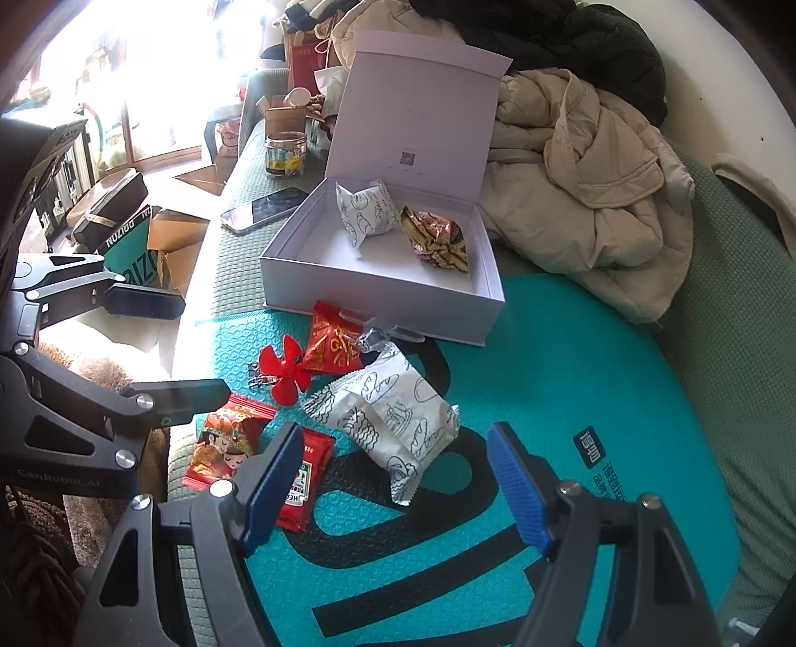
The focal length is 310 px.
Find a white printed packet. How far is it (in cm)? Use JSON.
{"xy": [385, 405], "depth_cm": 19.9}
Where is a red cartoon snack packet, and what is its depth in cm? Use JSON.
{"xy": [294, 515], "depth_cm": 17.5}
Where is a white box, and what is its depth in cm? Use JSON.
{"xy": [418, 99], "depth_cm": 33.6}
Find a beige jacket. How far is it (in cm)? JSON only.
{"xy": [587, 189], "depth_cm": 35.9}
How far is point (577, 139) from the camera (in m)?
0.333
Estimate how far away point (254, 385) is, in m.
0.232
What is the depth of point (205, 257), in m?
0.326
